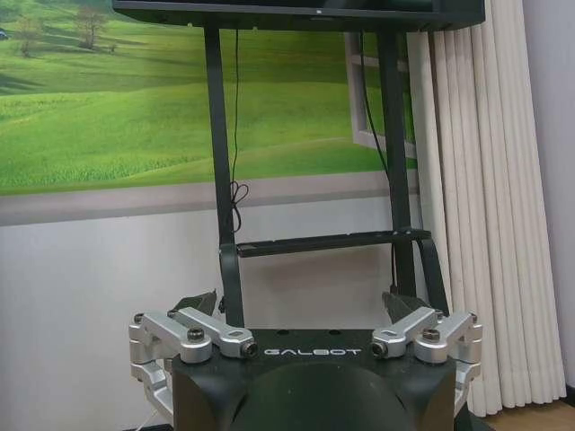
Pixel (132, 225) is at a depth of 103.4 cm.
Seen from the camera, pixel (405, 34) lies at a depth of 112.0 cm.
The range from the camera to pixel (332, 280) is 112.5 cm.
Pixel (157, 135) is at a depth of 104.6 cm.
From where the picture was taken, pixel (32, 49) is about 99.5 cm away.
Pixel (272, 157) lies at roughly 109.7 cm from the camera.
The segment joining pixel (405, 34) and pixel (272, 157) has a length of 58.6 cm.
